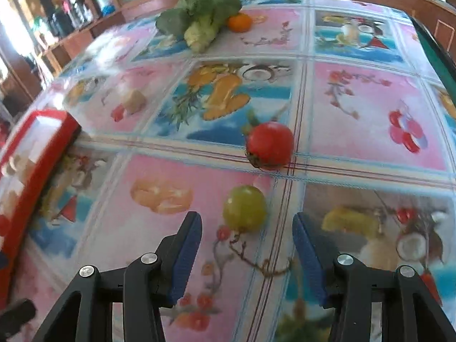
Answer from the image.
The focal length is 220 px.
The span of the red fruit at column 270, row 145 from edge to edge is 3.0 cm.
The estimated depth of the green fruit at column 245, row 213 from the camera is 11.4 cm.
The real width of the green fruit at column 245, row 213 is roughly 2.4 cm.
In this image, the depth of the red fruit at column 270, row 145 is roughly 13.1 cm.
